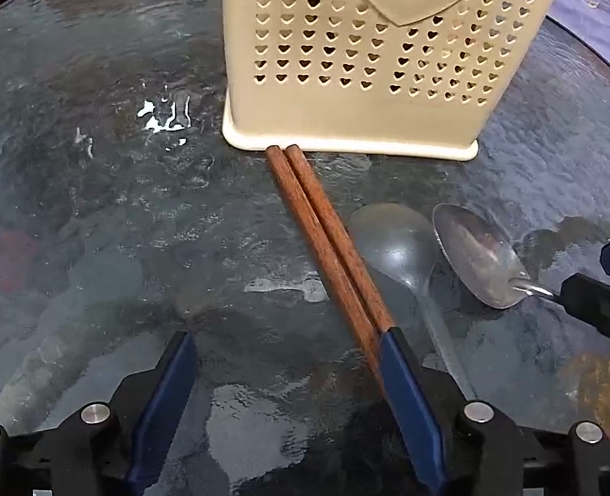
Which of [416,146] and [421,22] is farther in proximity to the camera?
[416,146]

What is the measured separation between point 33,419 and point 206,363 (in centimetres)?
6.8

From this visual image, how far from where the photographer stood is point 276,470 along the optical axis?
4.36 inches

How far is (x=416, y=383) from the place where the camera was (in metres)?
0.087

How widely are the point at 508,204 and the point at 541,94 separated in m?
0.152

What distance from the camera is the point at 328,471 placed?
4.42 inches

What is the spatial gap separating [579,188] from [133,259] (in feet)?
0.820

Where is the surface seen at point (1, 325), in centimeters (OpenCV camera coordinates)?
(-11.9, 3.2, 12.0)

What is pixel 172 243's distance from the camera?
151 mm

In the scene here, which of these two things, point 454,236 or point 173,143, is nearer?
point 454,236

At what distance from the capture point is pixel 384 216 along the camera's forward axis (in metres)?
0.165

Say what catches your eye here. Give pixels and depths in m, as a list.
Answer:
- metal spoon (479, 258): 0.144 m
- round counter (32, 200): 0.153 m

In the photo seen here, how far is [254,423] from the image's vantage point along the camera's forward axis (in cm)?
11.8

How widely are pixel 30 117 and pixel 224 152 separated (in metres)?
0.128

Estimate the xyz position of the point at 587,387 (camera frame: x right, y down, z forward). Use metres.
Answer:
(0.125, 0.062, 0.134)

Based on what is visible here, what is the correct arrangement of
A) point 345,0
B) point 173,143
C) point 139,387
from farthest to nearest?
point 173,143 > point 345,0 > point 139,387

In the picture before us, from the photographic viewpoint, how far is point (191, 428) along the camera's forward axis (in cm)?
11.4

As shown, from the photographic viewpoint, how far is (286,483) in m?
0.109
